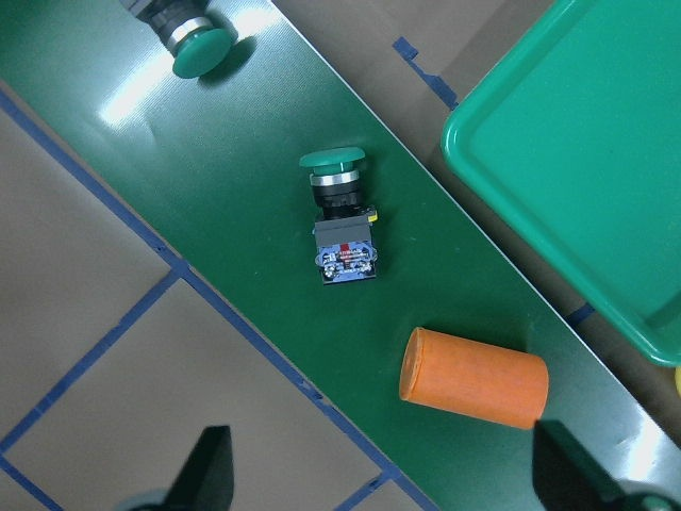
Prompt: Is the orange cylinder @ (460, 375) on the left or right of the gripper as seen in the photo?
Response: Right.

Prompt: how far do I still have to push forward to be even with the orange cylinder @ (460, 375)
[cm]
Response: About 13.8 cm.

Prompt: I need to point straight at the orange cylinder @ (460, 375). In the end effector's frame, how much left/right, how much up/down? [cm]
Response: Right 5.9 cm and down 3.0 cm.

